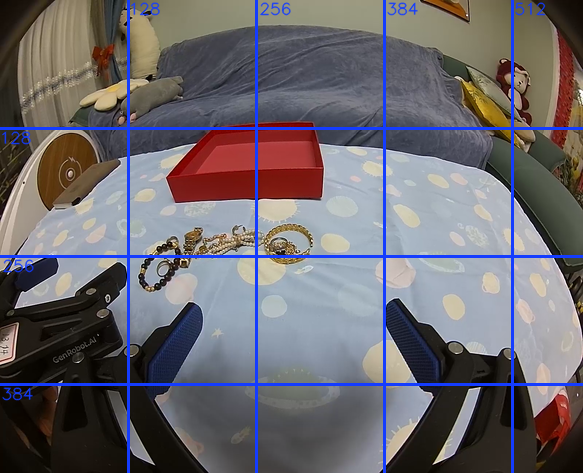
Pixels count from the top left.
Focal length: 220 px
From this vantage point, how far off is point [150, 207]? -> 0.325 m.
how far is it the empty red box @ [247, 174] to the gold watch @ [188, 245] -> 0.124 m.
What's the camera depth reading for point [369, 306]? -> 0.204 m.
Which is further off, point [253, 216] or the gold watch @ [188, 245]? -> Point [253, 216].
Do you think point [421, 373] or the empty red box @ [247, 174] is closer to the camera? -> Point [421, 373].
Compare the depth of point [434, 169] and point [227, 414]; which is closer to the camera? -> Point [227, 414].
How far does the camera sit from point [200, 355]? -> 0.166 m.
